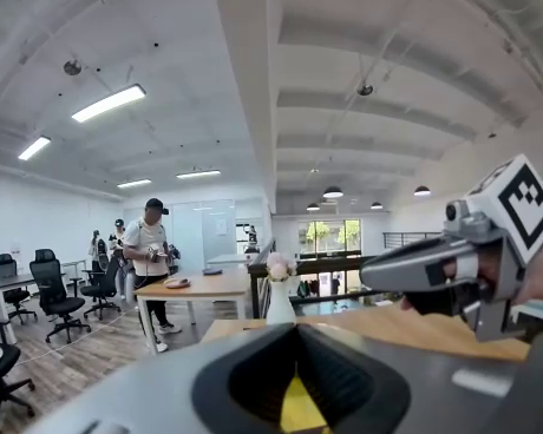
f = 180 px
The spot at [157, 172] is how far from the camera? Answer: Around 557.8 centimetres.
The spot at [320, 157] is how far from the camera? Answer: Around 523.7 centimetres.
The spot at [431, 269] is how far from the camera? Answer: Around 11.1 centimetres.
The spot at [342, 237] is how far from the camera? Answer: Around 574.7 centimetres.
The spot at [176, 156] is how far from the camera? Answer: Around 485.6 centimetres.
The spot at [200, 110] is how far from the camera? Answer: Around 329.1 centimetres.
